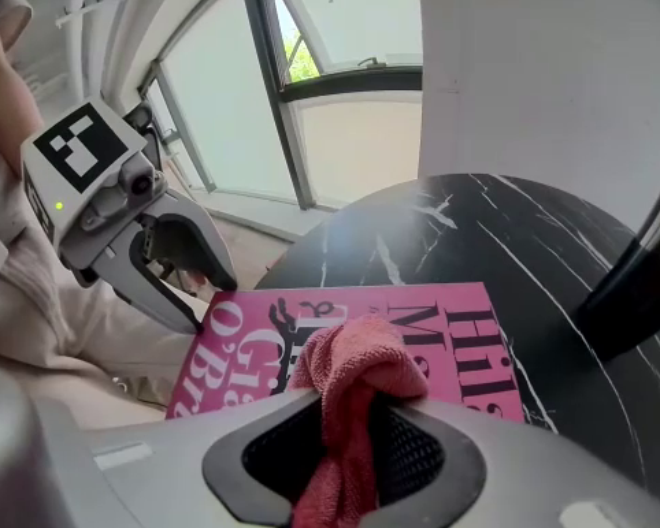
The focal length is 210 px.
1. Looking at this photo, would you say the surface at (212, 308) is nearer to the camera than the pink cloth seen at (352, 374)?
no
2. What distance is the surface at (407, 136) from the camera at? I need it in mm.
approximately 908 mm
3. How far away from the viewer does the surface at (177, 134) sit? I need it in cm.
approximately 209.1 cm
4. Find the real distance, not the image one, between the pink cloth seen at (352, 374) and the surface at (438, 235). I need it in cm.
approximately 21.7 cm
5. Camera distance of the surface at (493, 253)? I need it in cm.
approximately 20.0 cm
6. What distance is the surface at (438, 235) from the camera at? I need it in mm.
approximately 236 mm
